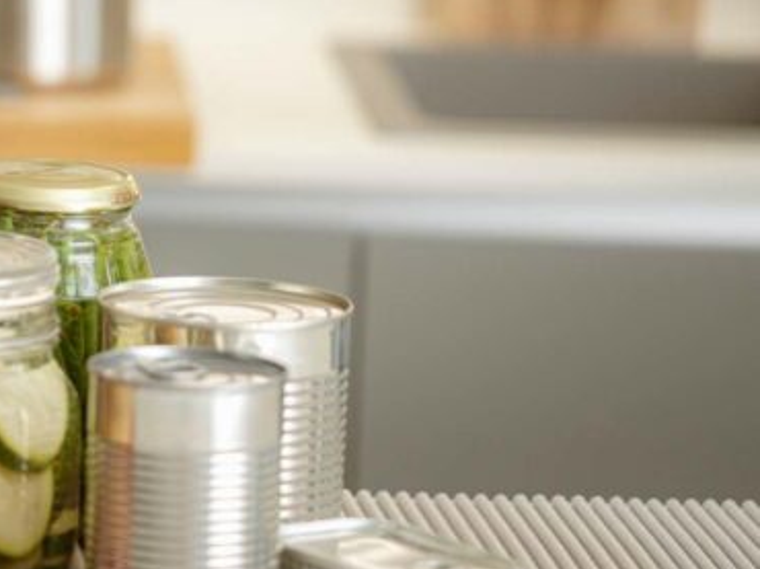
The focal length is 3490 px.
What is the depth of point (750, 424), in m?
2.353
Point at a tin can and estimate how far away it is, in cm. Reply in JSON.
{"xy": [266, 337], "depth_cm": 130.4}
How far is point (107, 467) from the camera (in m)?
1.255
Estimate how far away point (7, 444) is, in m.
1.292
